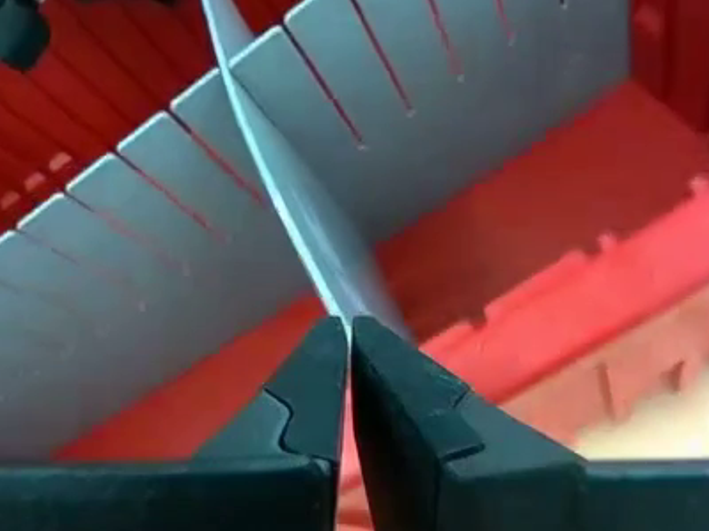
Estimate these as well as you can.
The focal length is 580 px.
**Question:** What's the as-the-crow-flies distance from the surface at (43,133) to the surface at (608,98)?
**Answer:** 13.8 inches.

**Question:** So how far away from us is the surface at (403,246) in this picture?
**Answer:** 13.8 inches.

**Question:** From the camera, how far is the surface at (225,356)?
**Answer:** 14.0 inches.

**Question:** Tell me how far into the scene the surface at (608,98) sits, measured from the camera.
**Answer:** 13.4 inches.

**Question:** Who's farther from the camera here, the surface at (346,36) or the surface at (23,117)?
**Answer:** The surface at (23,117).

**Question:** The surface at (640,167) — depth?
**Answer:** 12.7 inches.

